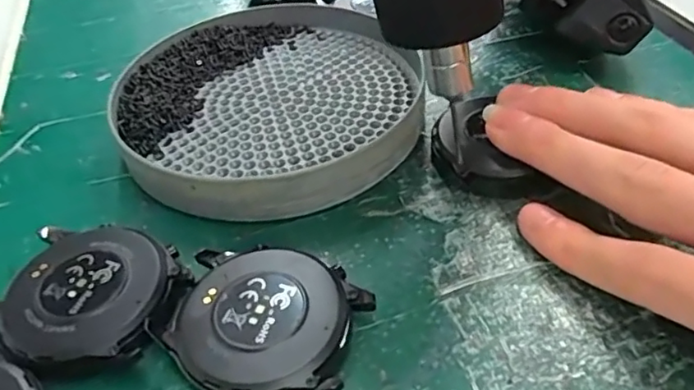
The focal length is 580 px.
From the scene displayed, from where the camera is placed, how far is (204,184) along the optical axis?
0.178 meters

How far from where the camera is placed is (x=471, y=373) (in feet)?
0.475

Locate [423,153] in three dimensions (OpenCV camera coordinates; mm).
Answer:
(28, -15, 206)

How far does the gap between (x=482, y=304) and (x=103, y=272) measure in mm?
105

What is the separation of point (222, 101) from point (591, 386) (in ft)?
0.526

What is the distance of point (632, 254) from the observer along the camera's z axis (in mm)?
143

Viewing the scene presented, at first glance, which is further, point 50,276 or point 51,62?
point 51,62

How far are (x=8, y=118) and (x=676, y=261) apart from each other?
0.247 m

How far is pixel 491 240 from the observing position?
175mm

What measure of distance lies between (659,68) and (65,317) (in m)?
0.231

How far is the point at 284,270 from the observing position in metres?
0.159

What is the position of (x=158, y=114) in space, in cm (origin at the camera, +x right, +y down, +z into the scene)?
(-6.9, -2.9, 21.3)

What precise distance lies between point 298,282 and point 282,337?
17 millimetres

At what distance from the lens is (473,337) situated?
0.499 ft

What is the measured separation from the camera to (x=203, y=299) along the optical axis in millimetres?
156

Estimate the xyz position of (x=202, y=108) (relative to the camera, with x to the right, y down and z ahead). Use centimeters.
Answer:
(-5.5, -3.3, 22.1)

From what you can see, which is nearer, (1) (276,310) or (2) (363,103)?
(1) (276,310)

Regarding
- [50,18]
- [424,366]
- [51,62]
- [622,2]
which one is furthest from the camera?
[50,18]

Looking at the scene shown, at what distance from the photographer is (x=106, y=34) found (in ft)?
0.961

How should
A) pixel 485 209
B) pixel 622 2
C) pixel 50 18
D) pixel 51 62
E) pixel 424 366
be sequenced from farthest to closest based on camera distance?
pixel 50 18 > pixel 51 62 > pixel 622 2 > pixel 485 209 > pixel 424 366

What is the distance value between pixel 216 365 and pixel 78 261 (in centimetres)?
5.6

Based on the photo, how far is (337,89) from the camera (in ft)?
0.733

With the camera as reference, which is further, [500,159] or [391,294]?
[500,159]
